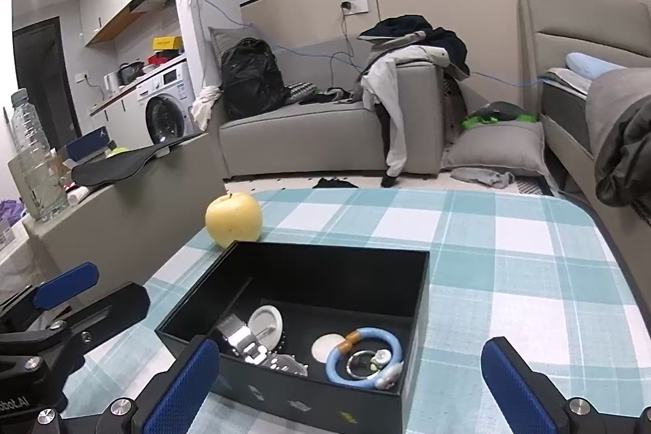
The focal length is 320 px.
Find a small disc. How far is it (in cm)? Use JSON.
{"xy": [326, 345], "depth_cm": 24.9}
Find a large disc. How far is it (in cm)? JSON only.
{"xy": [266, 325], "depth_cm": 25.4}
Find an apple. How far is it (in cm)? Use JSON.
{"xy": [233, 220], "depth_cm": 36.1}
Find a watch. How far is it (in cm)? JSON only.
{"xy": [254, 350], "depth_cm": 22.5}
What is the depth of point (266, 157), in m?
1.558
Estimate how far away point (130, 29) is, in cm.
200.8
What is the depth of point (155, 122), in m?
1.875
